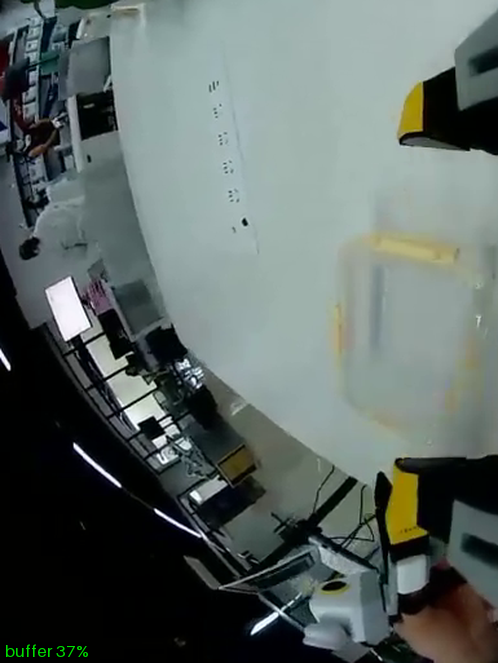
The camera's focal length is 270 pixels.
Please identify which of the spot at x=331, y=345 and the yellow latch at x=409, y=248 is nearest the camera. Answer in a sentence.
Between the spot at x=331, y=345 and the yellow latch at x=409, y=248, the one more in the foreground is the yellow latch at x=409, y=248.
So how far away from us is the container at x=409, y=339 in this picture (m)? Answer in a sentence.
The container at x=409, y=339 has a depth from the camera of 0.243 m.
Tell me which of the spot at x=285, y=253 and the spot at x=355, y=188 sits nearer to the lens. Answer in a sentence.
Of the two, the spot at x=285, y=253 and the spot at x=355, y=188, the one nearest the camera is the spot at x=355, y=188.
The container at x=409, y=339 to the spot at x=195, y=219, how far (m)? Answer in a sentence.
The estimated distance from the spot at x=195, y=219 to the container at x=409, y=339 is 0.414 m.
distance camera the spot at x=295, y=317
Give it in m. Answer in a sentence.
The depth of the spot at x=295, y=317 is 0.382 m.
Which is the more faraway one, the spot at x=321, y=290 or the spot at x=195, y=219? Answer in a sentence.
Depth comparison of the spot at x=321, y=290 and the spot at x=195, y=219: the farther is the spot at x=195, y=219.
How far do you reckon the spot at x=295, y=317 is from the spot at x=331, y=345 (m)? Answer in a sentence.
The distance from the spot at x=295, y=317 to the spot at x=331, y=345 is 0.067 m.
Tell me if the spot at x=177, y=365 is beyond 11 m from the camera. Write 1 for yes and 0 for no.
0
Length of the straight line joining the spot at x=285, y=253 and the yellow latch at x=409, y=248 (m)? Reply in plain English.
Straight-line distance, the spot at x=285, y=253 to the yellow latch at x=409, y=248: 0.166 m.
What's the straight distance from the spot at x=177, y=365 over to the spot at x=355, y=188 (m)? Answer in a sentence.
The distance of the spot at x=177, y=365 from the spot at x=355, y=188 is about 4.724 m.
